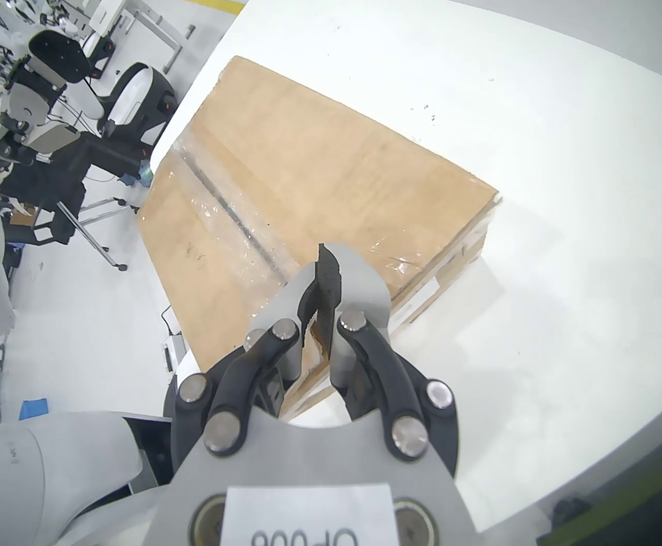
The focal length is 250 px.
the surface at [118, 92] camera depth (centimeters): 172.4
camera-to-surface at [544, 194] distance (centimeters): 23.3
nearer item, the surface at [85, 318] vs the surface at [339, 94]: surface at [339, 94]
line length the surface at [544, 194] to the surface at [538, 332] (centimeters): 13.6
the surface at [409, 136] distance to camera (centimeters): 31.8
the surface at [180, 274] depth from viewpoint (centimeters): 25.0
